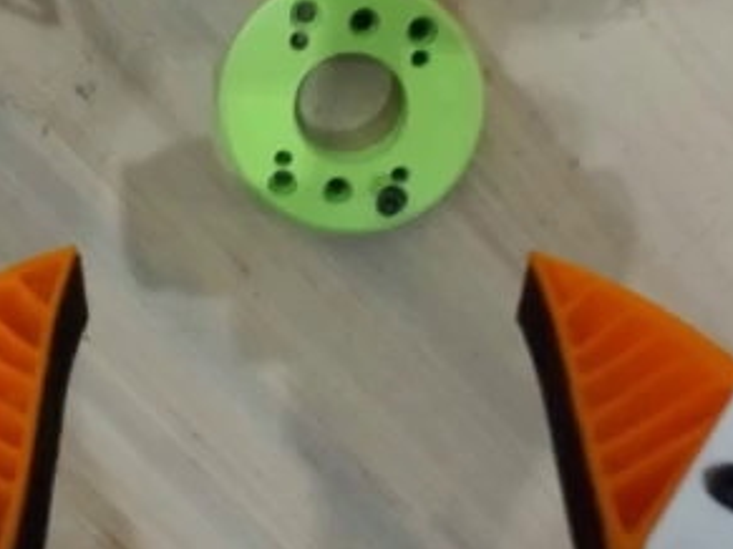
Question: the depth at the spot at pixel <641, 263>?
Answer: It's 0.351 m away.

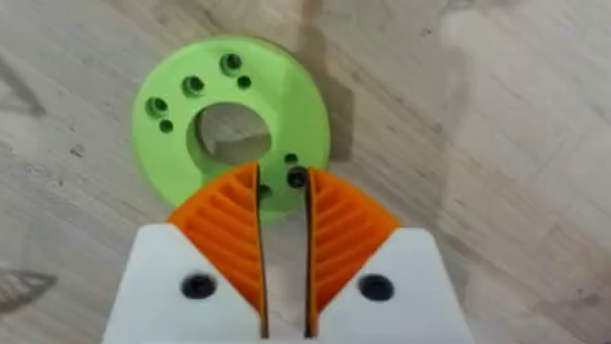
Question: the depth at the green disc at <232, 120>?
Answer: It's 0.217 m away.

